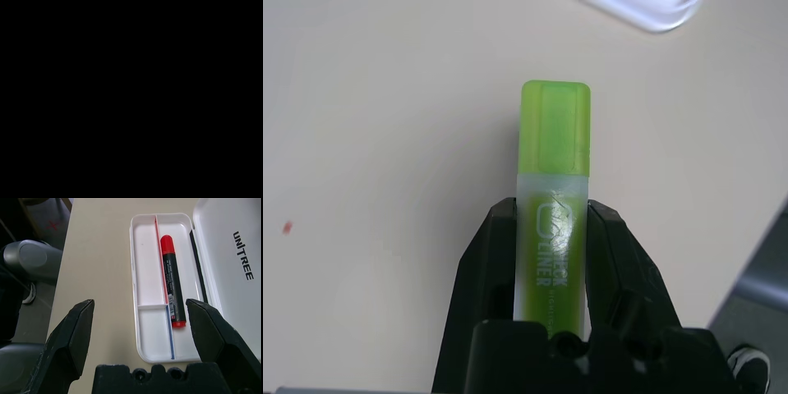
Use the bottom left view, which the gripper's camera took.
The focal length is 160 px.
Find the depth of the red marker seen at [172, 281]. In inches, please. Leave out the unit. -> 7.6
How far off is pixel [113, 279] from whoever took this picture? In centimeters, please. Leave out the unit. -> 21.3
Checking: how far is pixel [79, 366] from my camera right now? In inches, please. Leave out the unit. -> 3.4
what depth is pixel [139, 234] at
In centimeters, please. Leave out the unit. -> 23.3
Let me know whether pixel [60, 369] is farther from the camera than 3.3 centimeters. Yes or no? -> Yes.
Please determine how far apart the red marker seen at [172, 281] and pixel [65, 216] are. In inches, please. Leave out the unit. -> 51.2
